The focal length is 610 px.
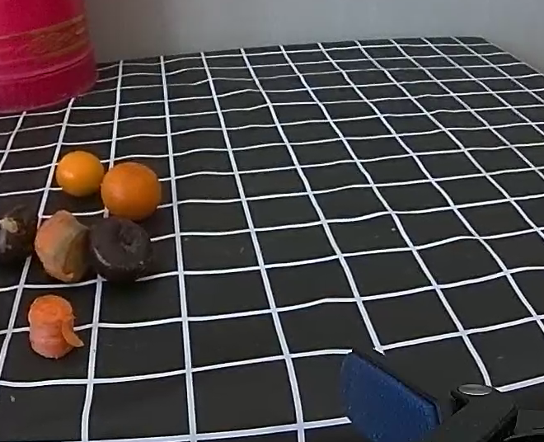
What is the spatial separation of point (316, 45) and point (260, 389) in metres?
0.51

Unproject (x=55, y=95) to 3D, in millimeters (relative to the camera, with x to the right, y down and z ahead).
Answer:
(-205, -122, 559)

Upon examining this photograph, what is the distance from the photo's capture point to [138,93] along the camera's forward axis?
579mm

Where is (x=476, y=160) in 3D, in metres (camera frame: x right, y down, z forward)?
(0.160, -0.045, 0.460)

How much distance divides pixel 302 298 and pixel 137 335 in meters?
0.09

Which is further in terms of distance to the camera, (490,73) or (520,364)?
(490,73)

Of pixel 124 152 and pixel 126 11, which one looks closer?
pixel 124 152

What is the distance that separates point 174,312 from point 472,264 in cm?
17.3

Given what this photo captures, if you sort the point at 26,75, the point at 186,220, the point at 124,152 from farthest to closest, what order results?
the point at 26,75 > the point at 124,152 > the point at 186,220

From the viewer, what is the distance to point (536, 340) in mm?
292

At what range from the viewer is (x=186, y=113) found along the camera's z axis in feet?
1.76

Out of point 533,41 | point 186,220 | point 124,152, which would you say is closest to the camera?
point 186,220

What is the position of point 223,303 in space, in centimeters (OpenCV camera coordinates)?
(-2.5, 4.3, 31.9)

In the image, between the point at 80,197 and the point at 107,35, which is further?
the point at 107,35

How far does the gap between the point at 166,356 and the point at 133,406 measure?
0.114 ft

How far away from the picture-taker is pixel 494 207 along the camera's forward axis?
1.319ft

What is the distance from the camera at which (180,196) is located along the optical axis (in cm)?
41.3

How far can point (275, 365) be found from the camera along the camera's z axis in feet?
0.92

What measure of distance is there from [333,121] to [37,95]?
0.28m

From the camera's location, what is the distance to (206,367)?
0.28 meters

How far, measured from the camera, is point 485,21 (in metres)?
0.75

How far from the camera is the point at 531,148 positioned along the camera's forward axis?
47.9 cm

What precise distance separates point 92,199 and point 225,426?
0.704ft
